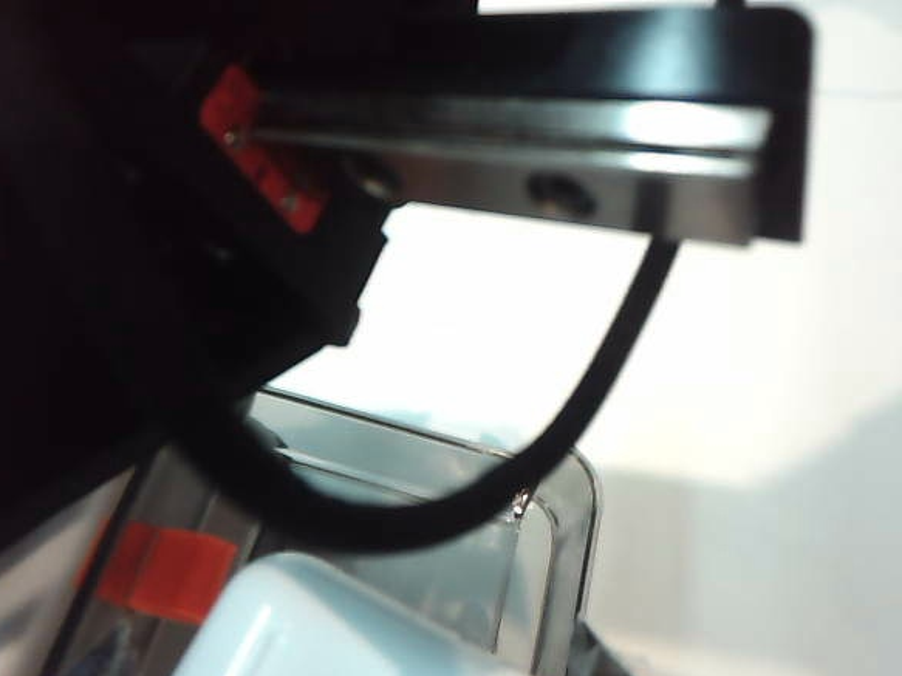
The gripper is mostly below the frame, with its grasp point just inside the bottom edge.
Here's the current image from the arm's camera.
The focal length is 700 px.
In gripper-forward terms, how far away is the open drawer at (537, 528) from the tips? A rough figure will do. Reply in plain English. The open drawer at (537, 528) is 142 mm ahead.
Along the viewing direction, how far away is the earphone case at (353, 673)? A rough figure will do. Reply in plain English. I'd say 104 mm.
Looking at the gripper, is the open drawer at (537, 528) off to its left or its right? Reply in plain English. The answer is right.
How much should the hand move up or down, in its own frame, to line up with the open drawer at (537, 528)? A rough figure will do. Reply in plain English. Move the gripper 103 mm down.
